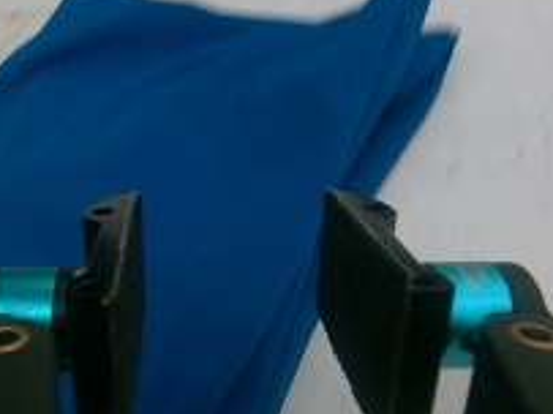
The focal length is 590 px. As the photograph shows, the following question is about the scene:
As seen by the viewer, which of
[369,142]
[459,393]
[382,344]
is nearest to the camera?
[382,344]

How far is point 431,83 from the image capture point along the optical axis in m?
0.217

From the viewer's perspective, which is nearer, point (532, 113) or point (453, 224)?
point (453, 224)

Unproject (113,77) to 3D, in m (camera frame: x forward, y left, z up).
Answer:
(0.231, 0.065, 0.051)

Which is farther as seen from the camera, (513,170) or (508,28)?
(508,28)

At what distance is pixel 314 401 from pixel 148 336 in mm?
47

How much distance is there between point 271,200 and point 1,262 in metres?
0.088

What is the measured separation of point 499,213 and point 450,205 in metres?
0.013

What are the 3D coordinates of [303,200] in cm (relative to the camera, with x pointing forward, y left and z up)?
(18.2, -0.7, 0.2)

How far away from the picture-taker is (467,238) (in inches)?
6.96

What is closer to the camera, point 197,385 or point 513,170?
point 197,385

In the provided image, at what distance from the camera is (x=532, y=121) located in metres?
0.204

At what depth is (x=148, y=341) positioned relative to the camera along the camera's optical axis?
157 mm

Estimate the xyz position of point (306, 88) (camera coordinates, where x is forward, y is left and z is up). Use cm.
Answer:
(20.6, -0.9, 3.9)

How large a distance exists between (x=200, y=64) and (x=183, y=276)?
0.097 meters

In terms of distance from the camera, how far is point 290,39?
0.763 feet

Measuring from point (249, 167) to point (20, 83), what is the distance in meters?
0.112

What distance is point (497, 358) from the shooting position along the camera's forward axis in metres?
0.072

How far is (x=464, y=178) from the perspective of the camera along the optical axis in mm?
191

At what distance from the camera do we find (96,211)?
0.100 meters

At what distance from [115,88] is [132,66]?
1.3 centimetres

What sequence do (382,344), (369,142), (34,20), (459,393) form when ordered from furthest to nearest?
(34,20), (369,142), (459,393), (382,344)

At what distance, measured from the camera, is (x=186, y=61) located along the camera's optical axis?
231 millimetres
